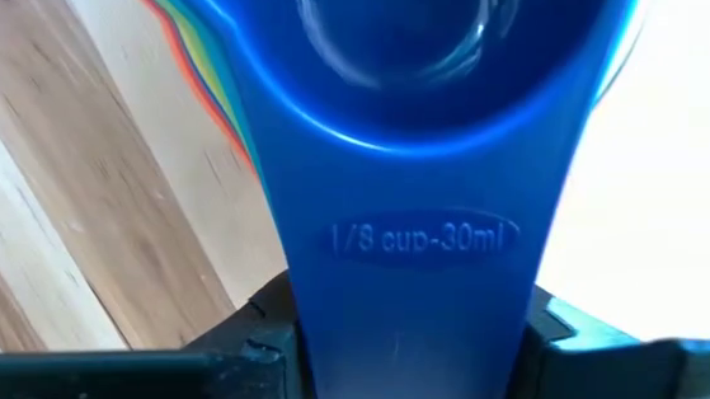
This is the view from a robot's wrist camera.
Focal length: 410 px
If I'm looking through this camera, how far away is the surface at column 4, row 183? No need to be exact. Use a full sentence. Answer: The image puts the surface at column 4, row 183 at a depth of 0.13m.
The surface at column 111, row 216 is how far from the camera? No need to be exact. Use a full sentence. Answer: The surface at column 111, row 216 is at a depth of 0.14m.
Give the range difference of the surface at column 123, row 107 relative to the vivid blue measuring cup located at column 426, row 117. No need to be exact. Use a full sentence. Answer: In this image, the surface at column 123, row 107 is behind the vivid blue measuring cup located at column 426, row 117 by roughly 0.07m.
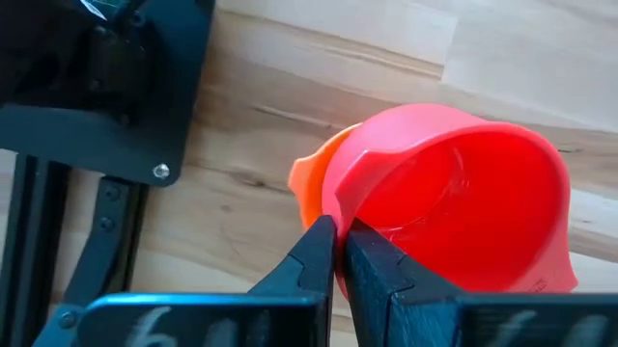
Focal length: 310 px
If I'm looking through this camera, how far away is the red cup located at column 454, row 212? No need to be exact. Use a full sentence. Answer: The image puts the red cup located at column 454, row 212 at a depth of 0.14m.
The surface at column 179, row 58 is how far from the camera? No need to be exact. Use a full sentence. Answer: The surface at column 179, row 58 is at a depth of 0.18m.
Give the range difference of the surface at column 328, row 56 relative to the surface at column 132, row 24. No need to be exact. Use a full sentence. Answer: In this image, the surface at column 328, row 56 is behind the surface at column 132, row 24 by roughly 0.03m.
